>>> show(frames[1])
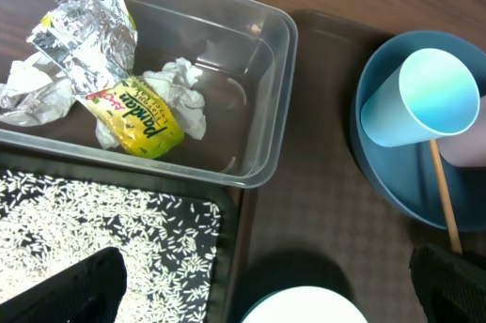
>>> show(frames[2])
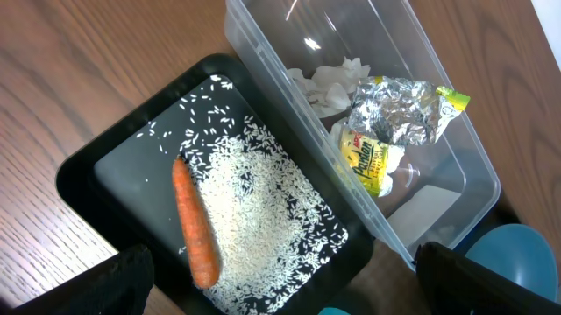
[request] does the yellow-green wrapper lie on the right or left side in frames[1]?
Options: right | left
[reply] left
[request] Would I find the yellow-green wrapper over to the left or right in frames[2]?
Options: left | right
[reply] right
